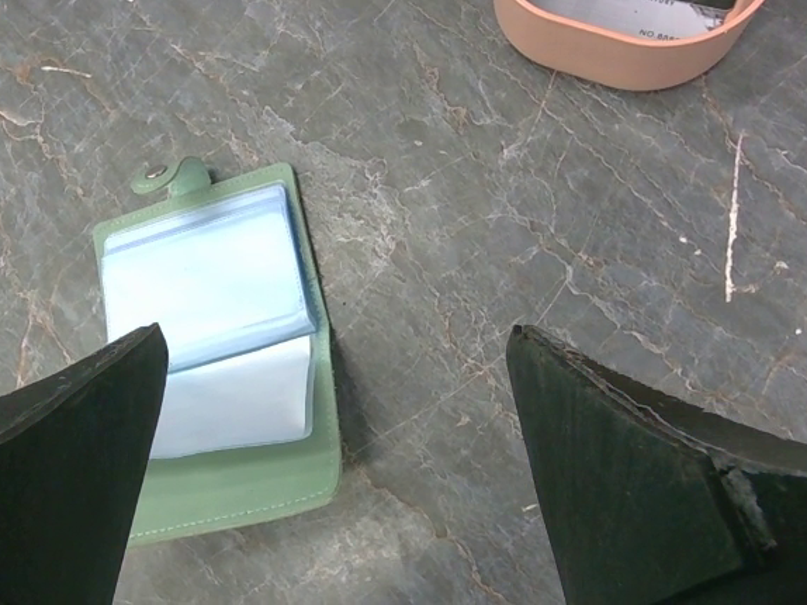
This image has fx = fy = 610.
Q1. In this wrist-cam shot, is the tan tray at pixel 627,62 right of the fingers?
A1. Yes.

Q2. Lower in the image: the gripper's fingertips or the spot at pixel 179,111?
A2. The gripper's fingertips.

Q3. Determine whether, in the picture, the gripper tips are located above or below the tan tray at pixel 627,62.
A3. Below.

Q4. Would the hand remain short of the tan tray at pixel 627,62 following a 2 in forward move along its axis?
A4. Yes.

